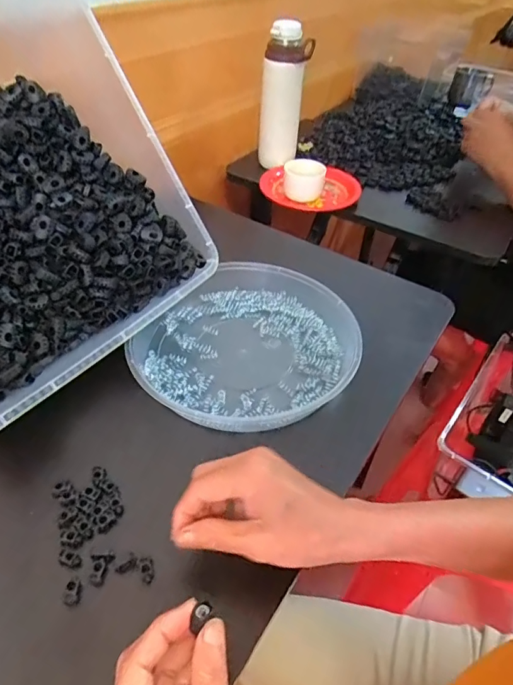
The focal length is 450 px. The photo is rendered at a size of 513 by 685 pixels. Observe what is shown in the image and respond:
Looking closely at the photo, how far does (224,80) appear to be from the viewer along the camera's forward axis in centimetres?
80.5

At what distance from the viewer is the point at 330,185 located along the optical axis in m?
0.804

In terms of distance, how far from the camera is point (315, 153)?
872 mm

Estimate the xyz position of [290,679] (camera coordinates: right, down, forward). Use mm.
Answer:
(30, 295, 396)

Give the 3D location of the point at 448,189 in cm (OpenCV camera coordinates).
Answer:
(33.6, -26.7, 79.1)

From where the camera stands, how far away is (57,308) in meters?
0.422

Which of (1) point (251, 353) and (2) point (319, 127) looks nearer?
(1) point (251, 353)

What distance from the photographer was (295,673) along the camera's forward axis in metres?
0.401

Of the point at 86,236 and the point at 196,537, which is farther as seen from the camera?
the point at 86,236

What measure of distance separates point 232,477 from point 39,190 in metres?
0.342

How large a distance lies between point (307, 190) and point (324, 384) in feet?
1.316

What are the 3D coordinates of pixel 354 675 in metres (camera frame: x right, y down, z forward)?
(0.089, 0.303, 0.413)

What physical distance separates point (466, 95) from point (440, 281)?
66.1 centimetres

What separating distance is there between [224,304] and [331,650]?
0.370 metres

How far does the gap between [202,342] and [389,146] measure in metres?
0.625

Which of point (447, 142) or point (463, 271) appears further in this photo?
point (447, 142)

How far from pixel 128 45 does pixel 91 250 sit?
1.493 ft

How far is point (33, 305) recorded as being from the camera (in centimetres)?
41.2

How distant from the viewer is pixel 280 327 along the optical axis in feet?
1.697

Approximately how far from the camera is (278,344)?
501mm

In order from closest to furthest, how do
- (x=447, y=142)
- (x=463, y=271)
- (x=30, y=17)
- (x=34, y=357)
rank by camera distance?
(x=34, y=357), (x=30, y=17), (x=463, y=271), (x=447, y=142)

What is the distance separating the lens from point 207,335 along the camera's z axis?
1.638ft

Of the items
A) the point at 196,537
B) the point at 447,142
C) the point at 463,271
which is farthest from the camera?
the point at 447,142
